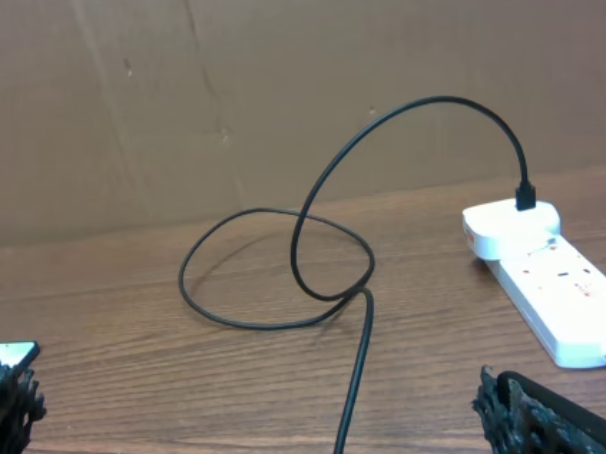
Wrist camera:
**Question:** Distance from camera: which is greater, the spot at (x=416, y=155) or the spot at (x=92, y=335)?
**Answer:** spot at (x=416, y=155)

**Question:** what depth is the spot at (x=585, y=16) at
Use cm.
**Answer:** 51.8

**Question:** Please verify whether the lens is less than 40 cm from the spot at (x=376, y=390).
**Answer:** Yes.

**Question:** Tell me how far into the scene the spot at (x=600, y=82) sits, measured from the camera. Use cm.
**Answer:** 54.8

